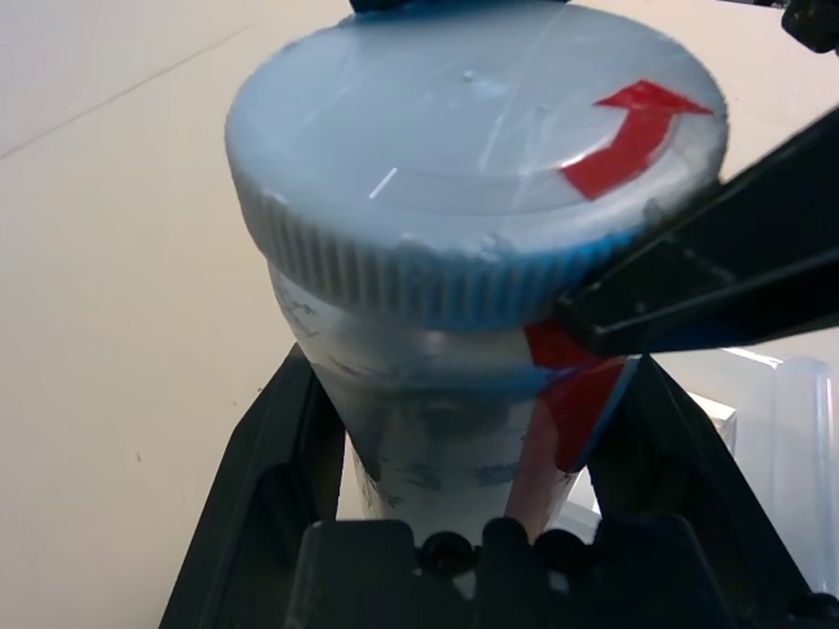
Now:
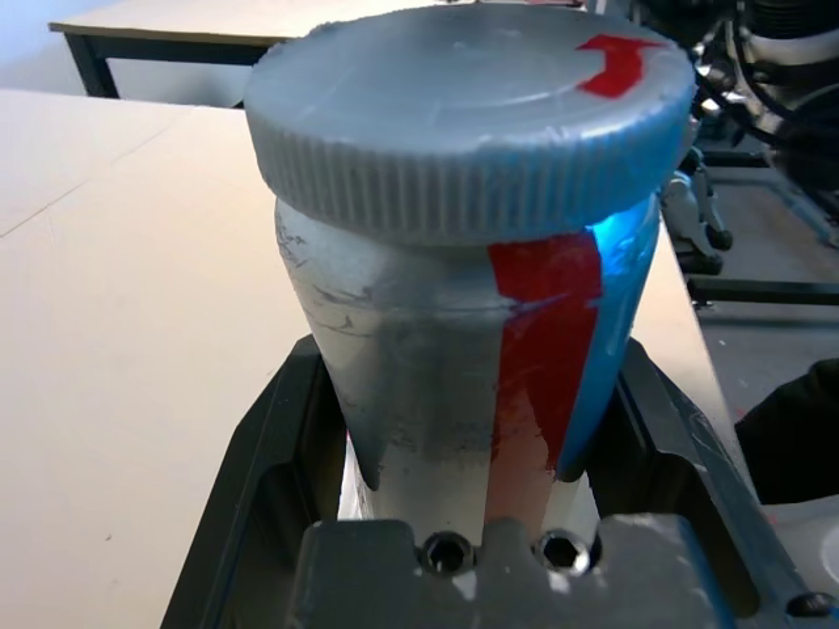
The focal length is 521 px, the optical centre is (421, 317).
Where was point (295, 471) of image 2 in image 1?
on the gripper
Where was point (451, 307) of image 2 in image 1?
moved
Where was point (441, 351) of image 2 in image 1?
moved
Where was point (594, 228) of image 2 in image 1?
moved
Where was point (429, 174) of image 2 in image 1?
moved
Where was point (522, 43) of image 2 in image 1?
moved
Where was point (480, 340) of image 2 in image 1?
moved
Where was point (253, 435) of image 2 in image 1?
on the gripper
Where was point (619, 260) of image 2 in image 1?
moved
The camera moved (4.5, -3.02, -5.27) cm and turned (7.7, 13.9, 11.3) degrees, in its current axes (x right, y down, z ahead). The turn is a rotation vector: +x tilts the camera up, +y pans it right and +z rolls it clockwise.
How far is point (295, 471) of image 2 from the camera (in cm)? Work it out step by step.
Match in image 1: it moves with the camera, so can't triangulate
Depth ≈ 7.8 cm
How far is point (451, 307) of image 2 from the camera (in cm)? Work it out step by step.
Match in image 1: it moved, so can't triangulate
Depth ≈ 6.3 cm
